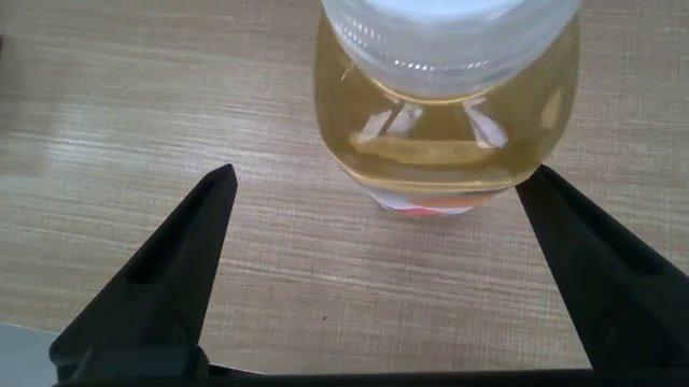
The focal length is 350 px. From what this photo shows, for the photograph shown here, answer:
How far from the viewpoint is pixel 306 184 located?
9.14 inches

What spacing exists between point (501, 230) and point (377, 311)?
0.09m

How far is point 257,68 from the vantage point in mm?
250

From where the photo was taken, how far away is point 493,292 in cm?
20.6

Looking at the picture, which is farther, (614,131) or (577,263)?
(614,131)

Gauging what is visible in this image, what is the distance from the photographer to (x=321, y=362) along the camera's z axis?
0.21 m

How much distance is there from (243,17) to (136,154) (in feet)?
0.42

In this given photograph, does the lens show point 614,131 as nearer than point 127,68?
Yes

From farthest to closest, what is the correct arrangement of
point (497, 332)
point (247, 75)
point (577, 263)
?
point (247, 75), point (497, 332), point (577, 263)

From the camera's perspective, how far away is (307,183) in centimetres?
23.2

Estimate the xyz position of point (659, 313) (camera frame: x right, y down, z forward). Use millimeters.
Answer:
(57, 22, 63)

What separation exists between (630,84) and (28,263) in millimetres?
424

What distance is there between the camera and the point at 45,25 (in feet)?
0.93

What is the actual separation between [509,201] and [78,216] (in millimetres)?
297

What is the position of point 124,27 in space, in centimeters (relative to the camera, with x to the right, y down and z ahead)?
(-17.2, -12.8, 27.2)

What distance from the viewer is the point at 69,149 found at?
0.861 ft

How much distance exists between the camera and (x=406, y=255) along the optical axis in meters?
0.22

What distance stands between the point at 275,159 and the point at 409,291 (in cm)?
12.2

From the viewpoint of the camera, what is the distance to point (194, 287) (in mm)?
85

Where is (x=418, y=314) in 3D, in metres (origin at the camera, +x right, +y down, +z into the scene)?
(0.044, 0.074, 0.210)

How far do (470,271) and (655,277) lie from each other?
14.3 centimetres

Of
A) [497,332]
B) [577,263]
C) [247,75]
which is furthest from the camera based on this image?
[247,75]

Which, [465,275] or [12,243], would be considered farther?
[12,243]
